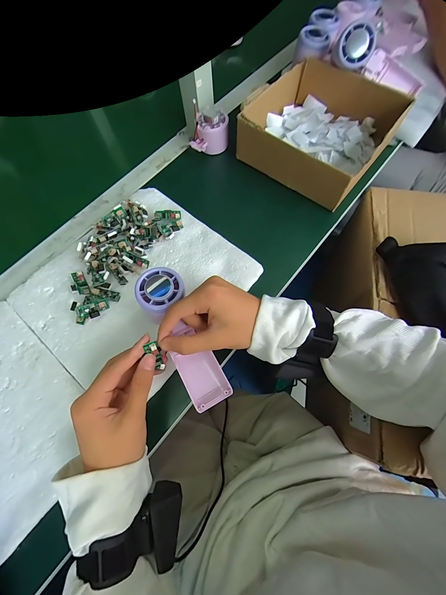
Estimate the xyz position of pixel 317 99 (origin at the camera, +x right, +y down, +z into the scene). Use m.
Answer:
(0.170, -0.358, 0.460)

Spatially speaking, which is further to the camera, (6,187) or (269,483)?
(6,187)

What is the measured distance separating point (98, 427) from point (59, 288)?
21.5cm

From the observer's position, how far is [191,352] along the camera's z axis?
0.869 feet

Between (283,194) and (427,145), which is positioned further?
(427,145)

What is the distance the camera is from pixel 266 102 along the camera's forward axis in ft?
1.386

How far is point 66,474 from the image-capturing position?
0.829ft

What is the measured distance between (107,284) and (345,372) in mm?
316

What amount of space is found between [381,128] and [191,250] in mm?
377

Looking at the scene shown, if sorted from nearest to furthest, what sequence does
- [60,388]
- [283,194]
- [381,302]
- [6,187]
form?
[60,388] < [381,302] < [283,194] < [6,187]

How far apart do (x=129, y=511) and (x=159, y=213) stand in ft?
1.170

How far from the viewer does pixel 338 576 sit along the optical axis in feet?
0.697

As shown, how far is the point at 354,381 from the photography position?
28.8cm

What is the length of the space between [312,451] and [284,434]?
0.047 m

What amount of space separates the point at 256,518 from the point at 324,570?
0.117m

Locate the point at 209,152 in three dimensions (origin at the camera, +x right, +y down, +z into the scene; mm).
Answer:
(-24, -257, 451)

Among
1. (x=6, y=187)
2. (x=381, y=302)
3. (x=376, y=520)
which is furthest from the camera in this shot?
(x=6, y=187)

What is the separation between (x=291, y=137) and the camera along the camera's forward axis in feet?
1.426

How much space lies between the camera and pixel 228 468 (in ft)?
1.277

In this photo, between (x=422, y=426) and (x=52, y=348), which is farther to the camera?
(x=52, y=348)

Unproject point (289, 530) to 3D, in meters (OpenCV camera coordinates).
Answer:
(0.075, 0.261, 0.285)

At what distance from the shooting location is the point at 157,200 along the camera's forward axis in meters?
0.409

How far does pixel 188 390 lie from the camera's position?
0.275 metres
